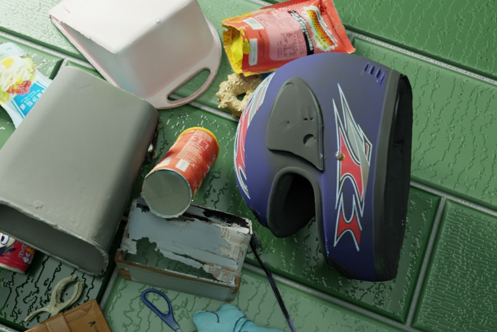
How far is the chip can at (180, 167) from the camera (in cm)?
87.1
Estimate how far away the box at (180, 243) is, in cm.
87.5
